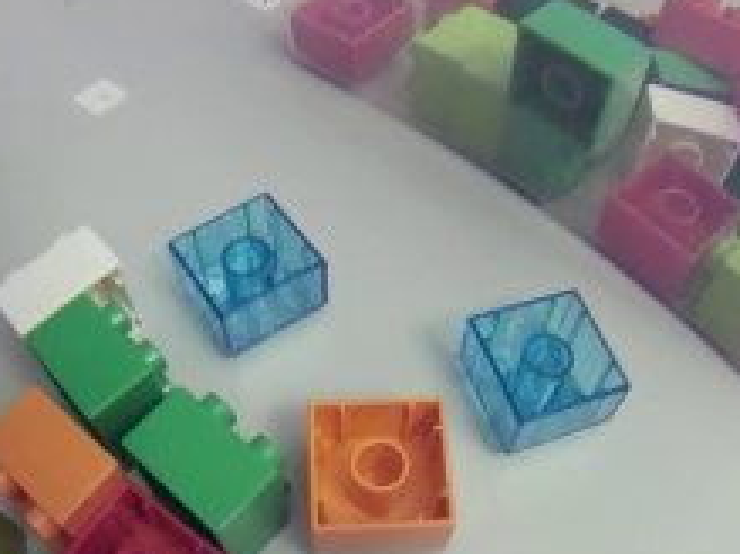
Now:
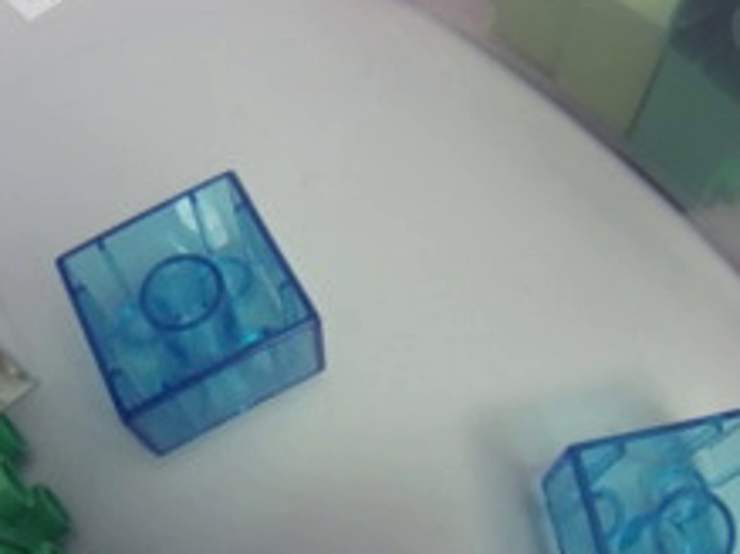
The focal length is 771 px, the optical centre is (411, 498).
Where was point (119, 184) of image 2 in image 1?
[183, 214]
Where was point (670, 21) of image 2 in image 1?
[509, 86]
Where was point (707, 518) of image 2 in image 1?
[555, 349]
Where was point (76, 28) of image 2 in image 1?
[132, 118]
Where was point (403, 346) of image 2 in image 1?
[372, 293]
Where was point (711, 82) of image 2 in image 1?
[536, 118]
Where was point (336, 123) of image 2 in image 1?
[317, 172]
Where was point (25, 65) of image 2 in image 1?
[100, 143]
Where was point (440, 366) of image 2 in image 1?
[395, 302]
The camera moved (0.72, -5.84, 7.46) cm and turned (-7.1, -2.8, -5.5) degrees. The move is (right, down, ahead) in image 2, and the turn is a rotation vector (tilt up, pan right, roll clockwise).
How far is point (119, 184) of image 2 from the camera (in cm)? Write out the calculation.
Same point in image 1: (183, 214)
Lens distortion: too large to triangulate
Depth by eye ≈ 13.5 cm
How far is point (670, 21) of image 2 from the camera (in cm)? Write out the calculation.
Same point in image 1: (509, 86)
Lens distortion: too large to triangulate
Depth by eye ≈ 9.8 cm
